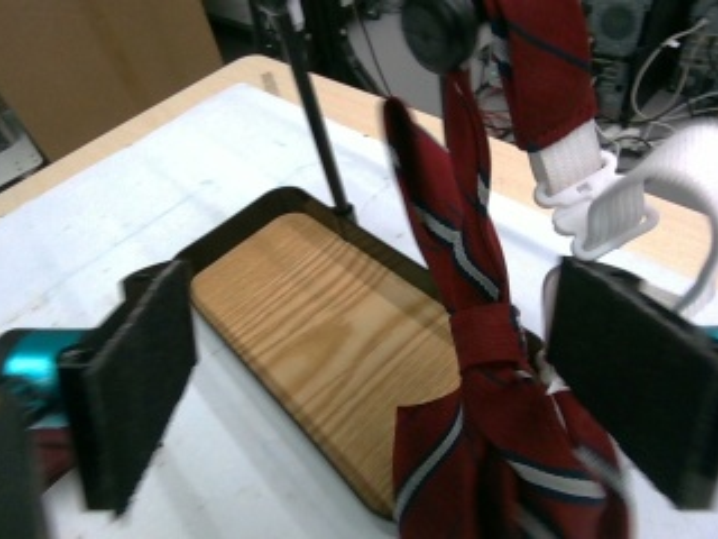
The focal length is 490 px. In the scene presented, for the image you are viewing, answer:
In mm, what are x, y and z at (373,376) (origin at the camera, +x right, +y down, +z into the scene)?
(7, 51, 236)

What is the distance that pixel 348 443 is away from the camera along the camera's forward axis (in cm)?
21.6

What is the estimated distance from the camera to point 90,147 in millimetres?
502

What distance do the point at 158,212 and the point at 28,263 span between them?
0.106m

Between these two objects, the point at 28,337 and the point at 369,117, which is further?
the point at 369,117

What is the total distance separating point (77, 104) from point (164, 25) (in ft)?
1.342

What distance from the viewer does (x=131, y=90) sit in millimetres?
1680

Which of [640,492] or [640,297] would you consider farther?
[640,492]

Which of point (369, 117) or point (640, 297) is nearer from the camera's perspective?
point (640, 297)

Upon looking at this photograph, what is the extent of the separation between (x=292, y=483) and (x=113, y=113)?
1833mm

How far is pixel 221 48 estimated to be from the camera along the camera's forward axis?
2062mm

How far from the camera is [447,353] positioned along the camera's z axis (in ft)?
0.777

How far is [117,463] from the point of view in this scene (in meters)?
0.067

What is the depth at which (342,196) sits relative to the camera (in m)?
0.276

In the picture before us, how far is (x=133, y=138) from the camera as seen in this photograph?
49.8cm

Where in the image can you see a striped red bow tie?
(472, 337)

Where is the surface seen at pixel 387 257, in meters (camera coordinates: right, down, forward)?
(0.015, -0.007, 0.276)

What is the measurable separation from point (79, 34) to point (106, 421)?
1844 mm
